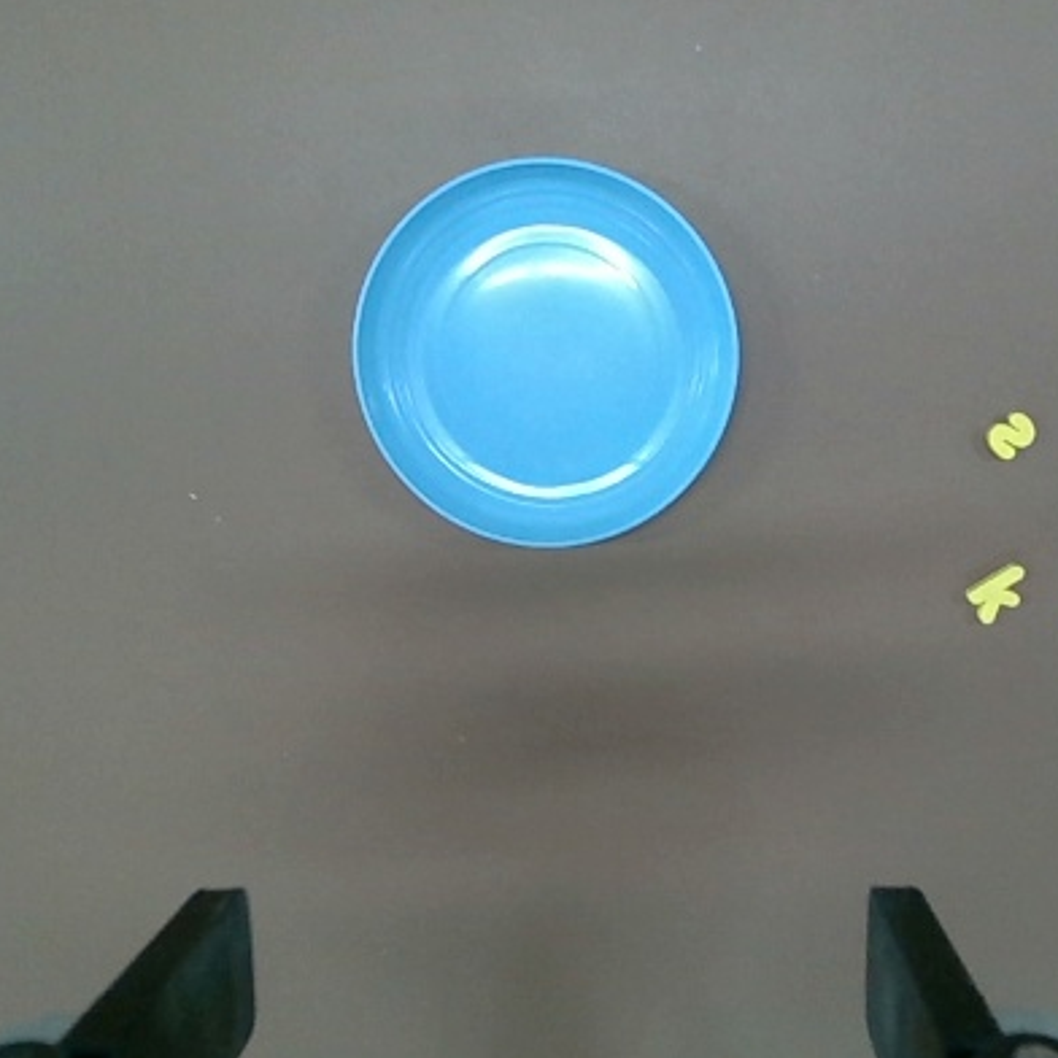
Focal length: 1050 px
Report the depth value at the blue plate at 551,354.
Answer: 55.4 centimetres.
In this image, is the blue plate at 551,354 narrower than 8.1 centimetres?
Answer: Nope.
